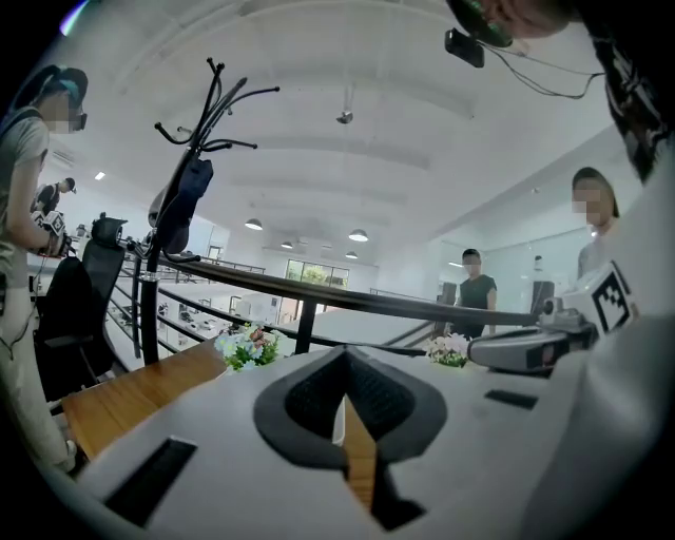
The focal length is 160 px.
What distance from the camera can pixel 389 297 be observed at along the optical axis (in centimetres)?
67.6

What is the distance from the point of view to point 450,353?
44.5 cm

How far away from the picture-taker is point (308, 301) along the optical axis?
65.5cm

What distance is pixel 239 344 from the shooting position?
252 mm

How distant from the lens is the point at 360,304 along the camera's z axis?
657 millimetres

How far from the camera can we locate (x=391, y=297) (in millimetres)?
679

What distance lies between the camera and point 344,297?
657mm

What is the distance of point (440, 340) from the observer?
0.51 metres
